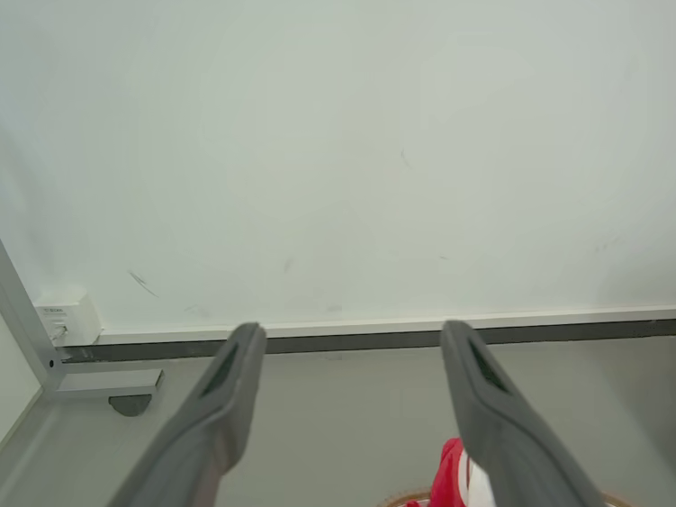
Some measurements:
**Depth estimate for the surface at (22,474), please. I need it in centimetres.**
63.9

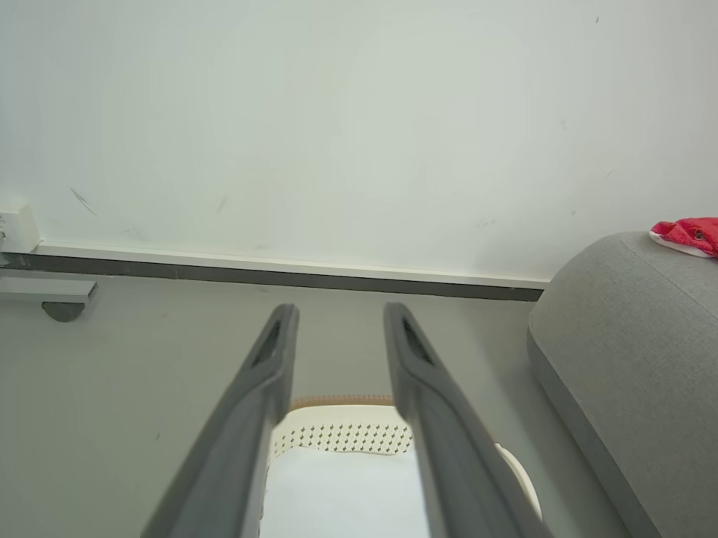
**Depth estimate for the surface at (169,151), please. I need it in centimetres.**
64.7

